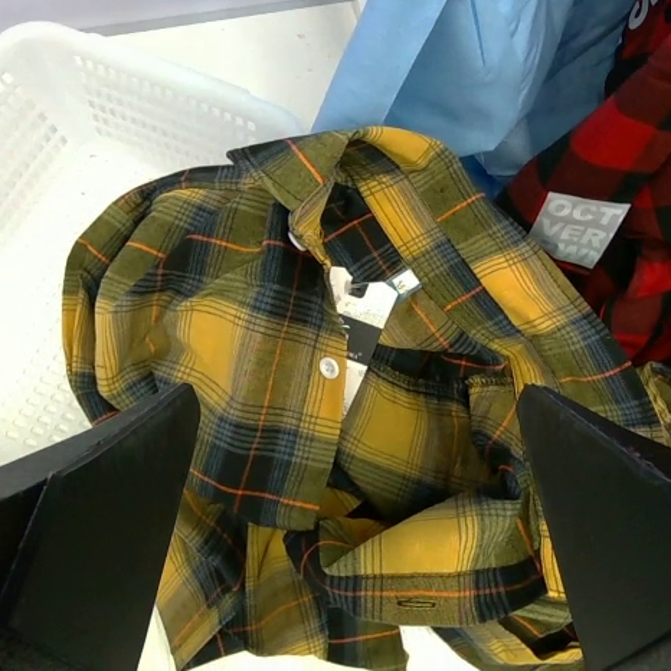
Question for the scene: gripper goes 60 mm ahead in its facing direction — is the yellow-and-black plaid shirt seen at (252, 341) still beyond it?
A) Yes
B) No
A
